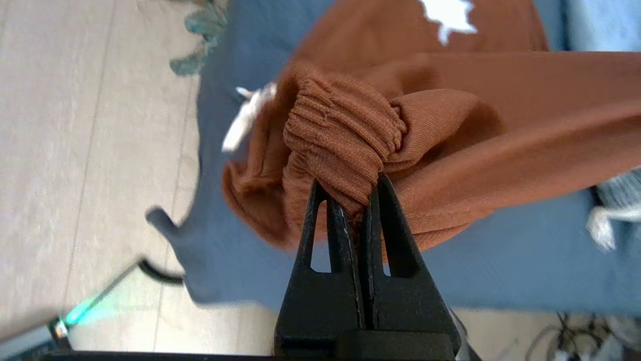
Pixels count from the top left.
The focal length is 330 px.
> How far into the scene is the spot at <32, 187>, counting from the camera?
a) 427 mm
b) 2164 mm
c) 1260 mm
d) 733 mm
d
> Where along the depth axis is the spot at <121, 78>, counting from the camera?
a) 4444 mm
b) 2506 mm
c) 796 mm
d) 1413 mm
c
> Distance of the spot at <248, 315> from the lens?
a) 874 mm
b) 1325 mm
a
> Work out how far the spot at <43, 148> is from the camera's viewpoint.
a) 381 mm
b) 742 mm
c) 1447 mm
b
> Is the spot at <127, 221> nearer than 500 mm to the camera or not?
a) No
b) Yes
a
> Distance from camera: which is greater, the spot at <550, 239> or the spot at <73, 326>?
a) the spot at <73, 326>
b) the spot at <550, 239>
a
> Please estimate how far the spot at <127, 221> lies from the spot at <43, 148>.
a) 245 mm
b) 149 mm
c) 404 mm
a
